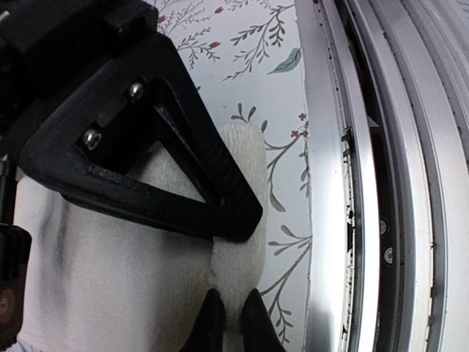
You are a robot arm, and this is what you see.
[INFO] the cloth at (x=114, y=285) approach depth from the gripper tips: 2 centimetres.
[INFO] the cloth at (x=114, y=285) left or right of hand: Left.
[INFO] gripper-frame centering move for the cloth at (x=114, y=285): 7 centimetres to the left / 2 centimetres down.
